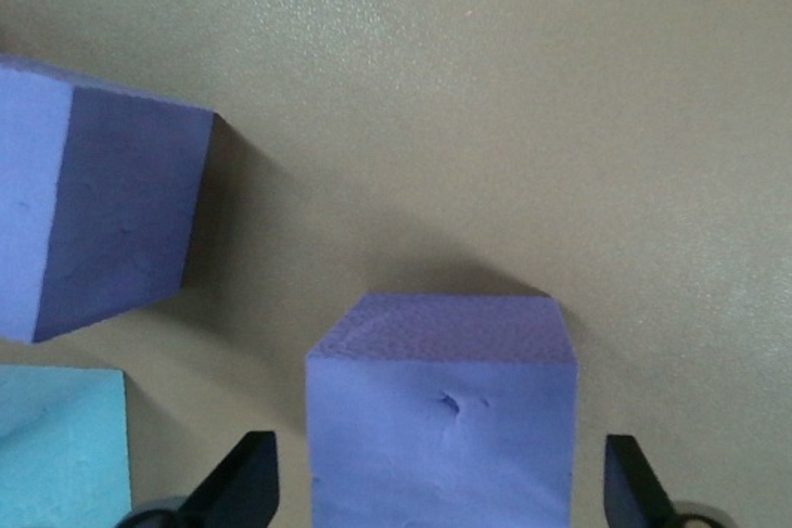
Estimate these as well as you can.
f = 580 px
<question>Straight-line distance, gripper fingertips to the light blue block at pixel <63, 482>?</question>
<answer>0.110 m</answer>
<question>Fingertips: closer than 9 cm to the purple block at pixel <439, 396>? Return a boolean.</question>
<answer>true</answer>
